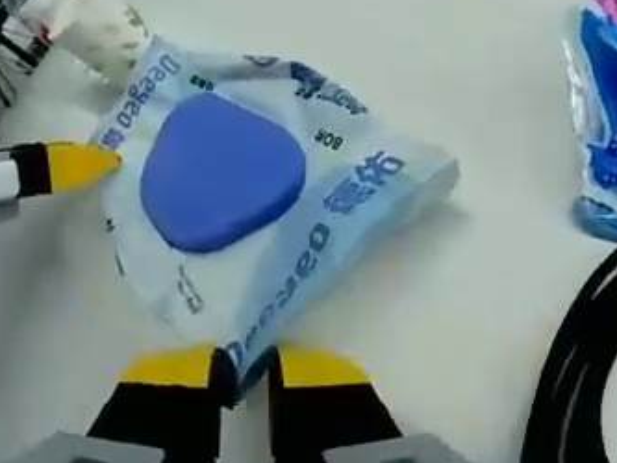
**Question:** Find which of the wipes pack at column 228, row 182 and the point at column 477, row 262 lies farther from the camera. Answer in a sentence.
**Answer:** Of the wipes pack at column 228, row 182 and the point at column 477, row 262, the camera is farther from the wipes pack at column 228, row 182.

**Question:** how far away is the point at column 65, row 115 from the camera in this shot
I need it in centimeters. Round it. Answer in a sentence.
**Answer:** The estimated depth of the point at column 65, row 115 from the camera is 34 cm.

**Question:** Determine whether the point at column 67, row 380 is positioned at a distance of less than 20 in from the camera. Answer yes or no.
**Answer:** Yes

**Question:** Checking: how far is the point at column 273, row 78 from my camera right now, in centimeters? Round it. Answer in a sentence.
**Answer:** From where the picture was taken, the point at column 273, row 78 is about 18 cm away.

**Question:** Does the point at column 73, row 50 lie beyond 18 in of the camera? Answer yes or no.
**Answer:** No

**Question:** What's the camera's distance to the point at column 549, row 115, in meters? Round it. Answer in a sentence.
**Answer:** The camera sees the point at column 549, row 115 at a depth of 0.12 m.

